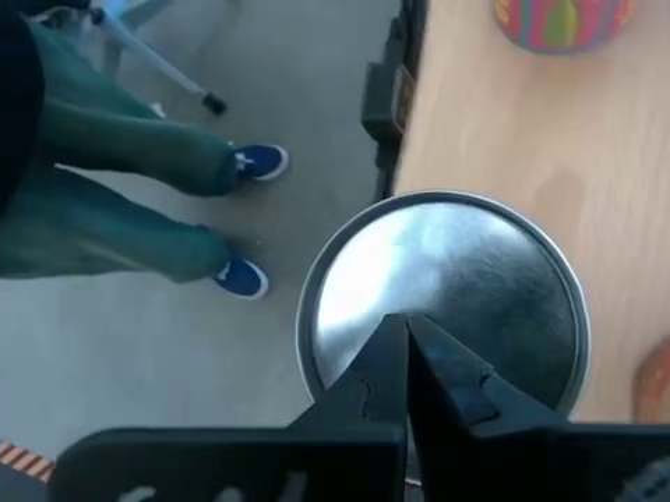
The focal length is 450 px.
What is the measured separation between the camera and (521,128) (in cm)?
19.1

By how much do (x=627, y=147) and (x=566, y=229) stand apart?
0.041 metres

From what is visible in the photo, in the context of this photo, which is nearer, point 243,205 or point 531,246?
point 531,246

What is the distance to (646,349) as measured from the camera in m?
0.167

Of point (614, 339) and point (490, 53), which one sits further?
point (490, 53)

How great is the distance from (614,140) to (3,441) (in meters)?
1.936

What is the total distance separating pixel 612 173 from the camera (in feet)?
0.583

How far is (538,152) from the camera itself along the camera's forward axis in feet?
0.617

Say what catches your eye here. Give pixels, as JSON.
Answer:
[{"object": "can", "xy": [445, 314]}]

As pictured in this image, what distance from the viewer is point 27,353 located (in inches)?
61.34

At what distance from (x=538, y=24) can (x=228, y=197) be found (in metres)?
1.292

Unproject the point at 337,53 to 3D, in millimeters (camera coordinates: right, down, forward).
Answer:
(8, -584, 1339)

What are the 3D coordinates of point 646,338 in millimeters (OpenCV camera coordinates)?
(122, 34, 168)

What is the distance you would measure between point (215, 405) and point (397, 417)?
136.5cm

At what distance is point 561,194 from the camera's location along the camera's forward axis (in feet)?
0.602

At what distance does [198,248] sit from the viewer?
3.722 feet

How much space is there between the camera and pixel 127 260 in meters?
1.007

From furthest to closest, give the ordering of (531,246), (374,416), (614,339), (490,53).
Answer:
(490,53) → (614,339) → (531,246) → (374,416)
